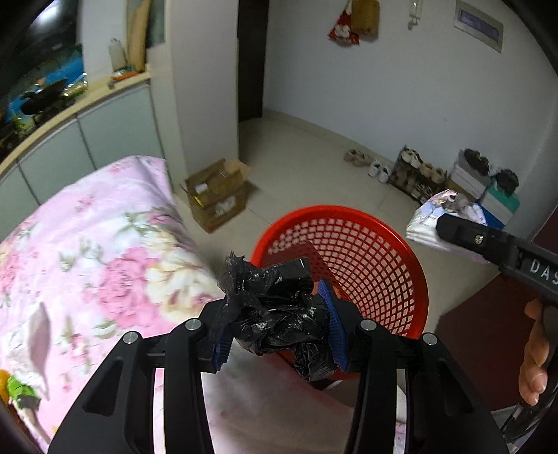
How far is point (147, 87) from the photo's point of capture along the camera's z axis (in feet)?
2.267

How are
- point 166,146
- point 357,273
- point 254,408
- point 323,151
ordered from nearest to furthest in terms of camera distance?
point 254,408 < point 357,273 < point 166,146 < point 323,151

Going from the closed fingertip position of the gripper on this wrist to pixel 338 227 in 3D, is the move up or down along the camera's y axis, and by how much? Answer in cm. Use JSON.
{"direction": "up", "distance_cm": 4.1}

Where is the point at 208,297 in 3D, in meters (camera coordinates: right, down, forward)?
(-0.059, 0.056, 0.171)

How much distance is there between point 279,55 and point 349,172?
1345 millimetres

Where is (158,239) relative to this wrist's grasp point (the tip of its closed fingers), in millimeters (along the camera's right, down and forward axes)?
(-123, -27, 66)

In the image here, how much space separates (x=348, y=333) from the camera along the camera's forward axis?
73 millimetres

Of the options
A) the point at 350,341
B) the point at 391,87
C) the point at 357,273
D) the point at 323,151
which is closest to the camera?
the point at 350,341

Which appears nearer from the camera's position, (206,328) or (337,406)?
(206,328)

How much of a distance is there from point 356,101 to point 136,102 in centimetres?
157.4

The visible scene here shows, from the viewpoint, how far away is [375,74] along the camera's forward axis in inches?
46.86

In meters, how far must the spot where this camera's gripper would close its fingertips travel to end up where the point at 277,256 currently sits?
0.133

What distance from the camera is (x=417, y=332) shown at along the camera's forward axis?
169 mm

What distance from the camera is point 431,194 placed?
126.2 centimetres

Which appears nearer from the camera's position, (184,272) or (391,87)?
(184,272)

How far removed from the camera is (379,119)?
141.6 centimetres

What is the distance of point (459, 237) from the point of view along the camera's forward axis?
10.1 centimetres

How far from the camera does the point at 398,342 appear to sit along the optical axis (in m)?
0.068

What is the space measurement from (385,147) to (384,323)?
1.712 meters

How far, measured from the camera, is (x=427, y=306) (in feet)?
0.608

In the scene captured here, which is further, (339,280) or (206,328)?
(339,280)

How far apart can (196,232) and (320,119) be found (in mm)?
1521

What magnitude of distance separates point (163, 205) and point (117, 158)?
2.956 feet

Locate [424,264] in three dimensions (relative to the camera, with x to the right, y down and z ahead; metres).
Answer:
(0.837, 0.187, 1.017)

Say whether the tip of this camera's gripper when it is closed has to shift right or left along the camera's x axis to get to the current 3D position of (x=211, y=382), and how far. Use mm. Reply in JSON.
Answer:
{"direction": "left", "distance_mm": 47}

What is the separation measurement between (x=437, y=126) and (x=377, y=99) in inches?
20.41

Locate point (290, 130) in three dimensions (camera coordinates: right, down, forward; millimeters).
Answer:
(117, -984, 1914)
